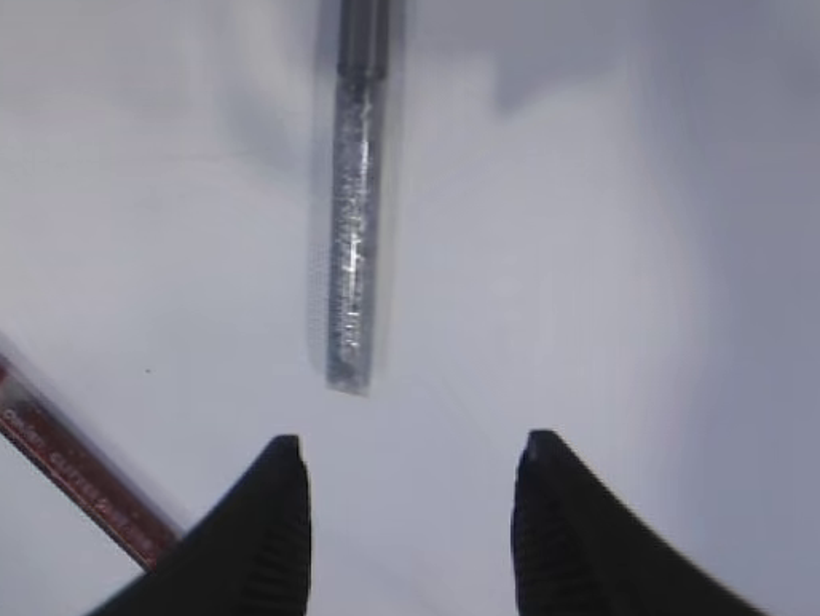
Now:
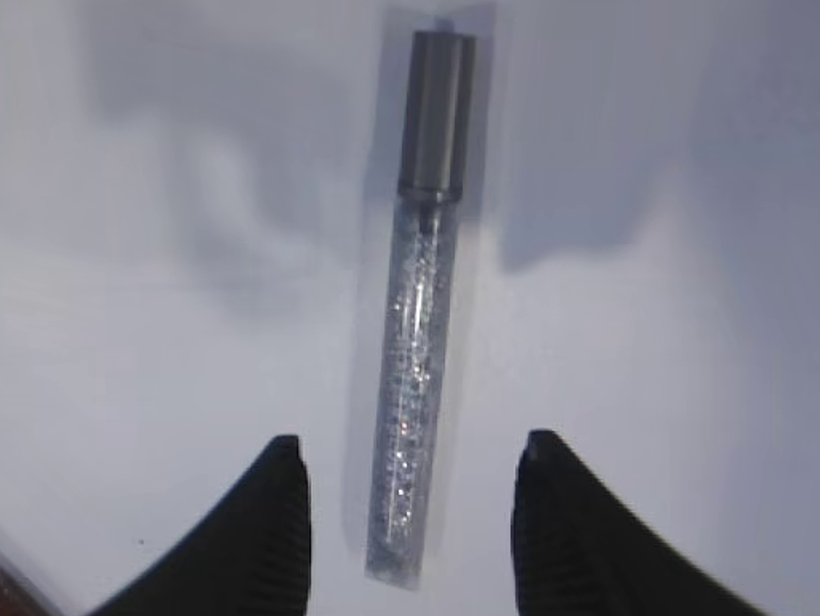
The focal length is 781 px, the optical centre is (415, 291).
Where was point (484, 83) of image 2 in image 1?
out of view
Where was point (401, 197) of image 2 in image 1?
[340, 76]
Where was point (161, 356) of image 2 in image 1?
[158, 212]
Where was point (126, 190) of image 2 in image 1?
[125, 75]
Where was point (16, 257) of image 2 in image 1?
[39, 133]
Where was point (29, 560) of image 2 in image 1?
[55, 389]
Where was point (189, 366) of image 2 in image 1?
[179, 219]
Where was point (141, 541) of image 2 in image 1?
[146, 368]
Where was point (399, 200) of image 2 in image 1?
[339, 78]
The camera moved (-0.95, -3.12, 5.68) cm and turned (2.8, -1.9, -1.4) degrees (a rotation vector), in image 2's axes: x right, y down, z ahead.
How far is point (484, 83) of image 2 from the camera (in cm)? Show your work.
In image 1: out of view, so can't triangulate
Estimated depth: about 16.5 cm
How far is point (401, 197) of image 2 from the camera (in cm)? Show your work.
In image 1: (340, 76)
Lens distortion: small
With the camera's turn undone = (340, 76) rotated by (-2.8, 1.9, 1.4) degrees = (372, 116)
Parallax in y = 116 - 197 = -81 px
Pixels from centre = 116 - 291 = -175 px
Depth = (focal length * move down - pixels from centre * move ahead) / parallax = (781 * (-3.12) - (-175) * 5.68) / (-81) = (-2436.72 - (-994)) / (-81) = -1442.72 / (-81) = 17.8 cm
